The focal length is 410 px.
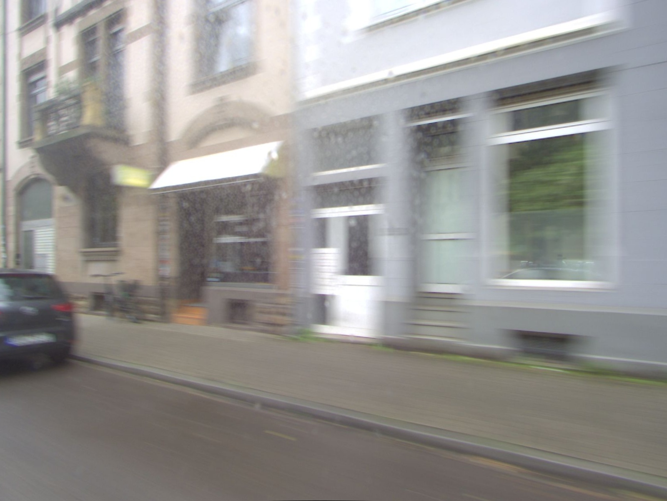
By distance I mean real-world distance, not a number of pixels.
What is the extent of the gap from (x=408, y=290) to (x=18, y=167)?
544 inches

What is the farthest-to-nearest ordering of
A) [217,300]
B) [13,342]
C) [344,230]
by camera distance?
[217,300] > [344,230] > [13,342]

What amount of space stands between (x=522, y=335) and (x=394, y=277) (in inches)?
77.1

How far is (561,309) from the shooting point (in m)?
5.35

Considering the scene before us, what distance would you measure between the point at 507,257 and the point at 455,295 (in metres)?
1.18

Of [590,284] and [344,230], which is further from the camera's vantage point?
[344,230]

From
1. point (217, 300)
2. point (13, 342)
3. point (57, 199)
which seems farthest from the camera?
point (57, 199)

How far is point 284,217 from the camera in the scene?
7.67 m

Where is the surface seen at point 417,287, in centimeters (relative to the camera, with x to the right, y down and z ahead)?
(141, 61, 697)

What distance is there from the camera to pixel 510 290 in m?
5.71

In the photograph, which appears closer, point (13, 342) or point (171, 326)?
point (13, 342)

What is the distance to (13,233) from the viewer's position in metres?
13.3

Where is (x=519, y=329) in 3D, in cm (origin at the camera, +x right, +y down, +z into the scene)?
(249, 102, 557)

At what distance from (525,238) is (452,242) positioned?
136cm

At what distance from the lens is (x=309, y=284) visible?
7359 mm

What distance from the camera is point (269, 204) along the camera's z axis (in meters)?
12.9

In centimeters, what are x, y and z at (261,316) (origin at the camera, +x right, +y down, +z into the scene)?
(-138, 120, 776)

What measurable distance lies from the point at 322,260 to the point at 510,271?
3.13m

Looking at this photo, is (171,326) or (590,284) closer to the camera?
(590,284)

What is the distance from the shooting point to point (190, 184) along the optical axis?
26.6ft

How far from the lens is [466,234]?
6.95m

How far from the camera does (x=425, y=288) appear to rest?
7246mm

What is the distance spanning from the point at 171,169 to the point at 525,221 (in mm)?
7125
